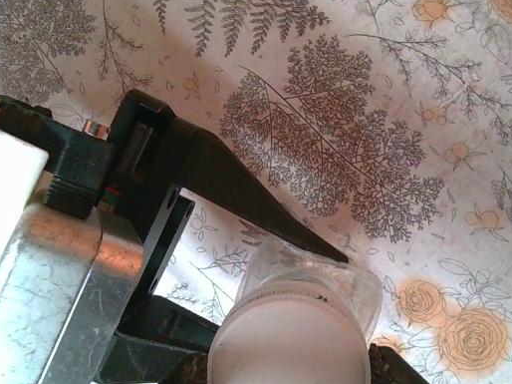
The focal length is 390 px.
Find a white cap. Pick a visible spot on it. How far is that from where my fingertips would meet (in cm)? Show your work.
Where the fingertips would meet: pixel (287, 369), depth ≈ 9.6 cm
White cap: pixel (288, 380), depth ≈ 8.9 cm
Forward = object depth − fingertip depth = 8.9 − 9.6 = -0.7 cm
Right of the fingertips ≈ 0.0 cm
Down from the fingertips ≈ 0.1 cm
Total distance = √(forward² + right² + down²) = √((-0.7)² + 0.0² + 0.1²) = 0.7 cm
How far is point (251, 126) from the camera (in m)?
0.257
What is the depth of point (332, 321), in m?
0.089
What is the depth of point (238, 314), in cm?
9.2
